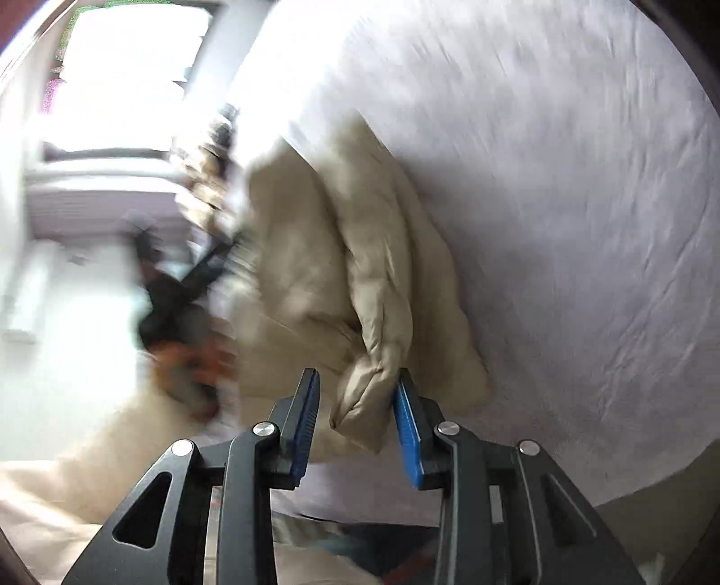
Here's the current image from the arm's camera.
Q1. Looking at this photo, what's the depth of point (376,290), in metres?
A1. Approx. 0.132 metres.

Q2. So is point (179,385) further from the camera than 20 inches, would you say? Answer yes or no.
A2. No.

